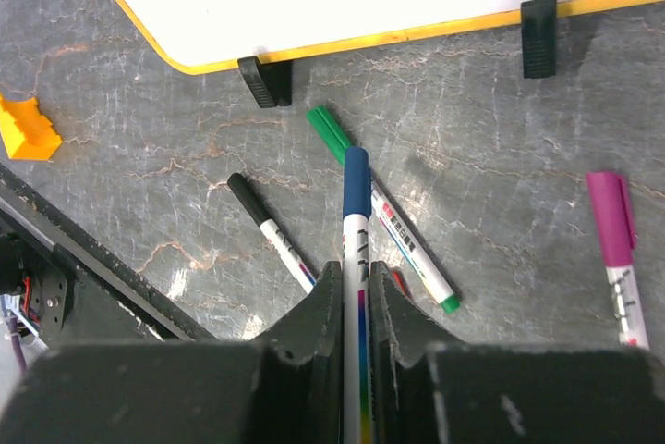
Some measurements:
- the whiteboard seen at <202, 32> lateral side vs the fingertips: left
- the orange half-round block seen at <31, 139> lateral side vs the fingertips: left
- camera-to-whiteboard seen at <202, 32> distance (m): 0.235
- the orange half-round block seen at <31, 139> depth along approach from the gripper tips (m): 0.217
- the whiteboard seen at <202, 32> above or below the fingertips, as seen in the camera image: above
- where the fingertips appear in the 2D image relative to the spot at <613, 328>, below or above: above
